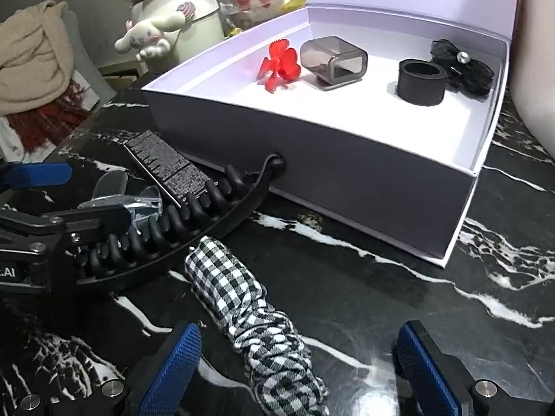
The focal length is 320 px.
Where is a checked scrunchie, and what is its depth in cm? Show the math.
Location: (265, 328)
Opposite edges: (236, 352), (293, 324)
Apparent size = √((293 - 236)² + (352 - 324)²) = 64 px
Actual size ≈ 2.2 cm
Depth = focal length × actual size / apparent size = 320 × 2.2 / 64 = 11.0 cm
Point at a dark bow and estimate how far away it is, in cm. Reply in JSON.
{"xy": [462, 61], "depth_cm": 21.4}
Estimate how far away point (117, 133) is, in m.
0.278
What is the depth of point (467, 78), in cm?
22.1
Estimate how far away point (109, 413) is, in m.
0.061
